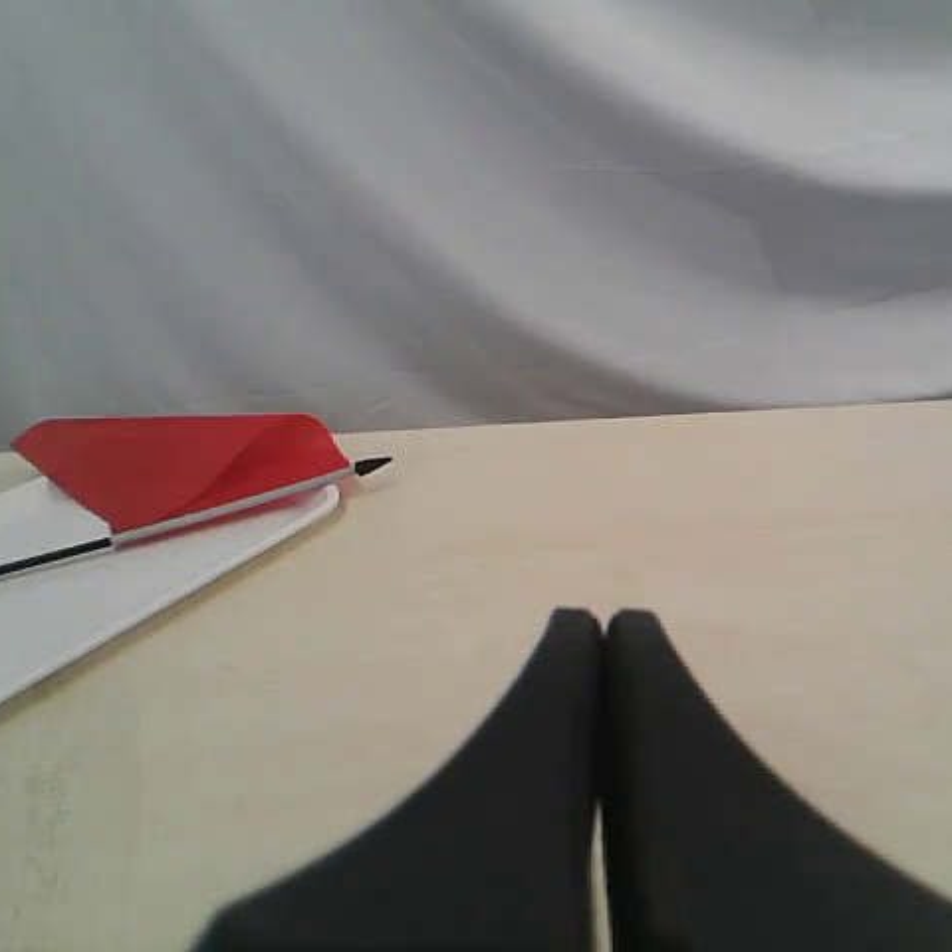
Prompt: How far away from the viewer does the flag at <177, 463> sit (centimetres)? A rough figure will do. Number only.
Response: 59

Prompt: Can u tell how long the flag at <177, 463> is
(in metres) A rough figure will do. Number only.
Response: 0.18

